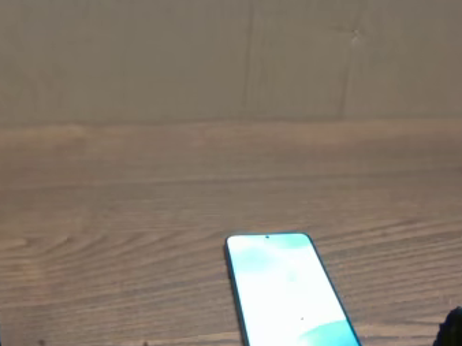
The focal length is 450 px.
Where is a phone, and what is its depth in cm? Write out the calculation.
Position in the image: (298, 317)
Edge pixels: (241, 332), (344, 310)
Apparent span = sqrt((344 - 241)^2 + (332 - 310)^2) = 105 px
Real span ≈ 7.7 cm
Depth = focal length * real span / apparent span = 450 * 7.7 / 105 = 33.0 cm
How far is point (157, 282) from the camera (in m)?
0.346
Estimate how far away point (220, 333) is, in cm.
30.6
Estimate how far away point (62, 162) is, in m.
0.511
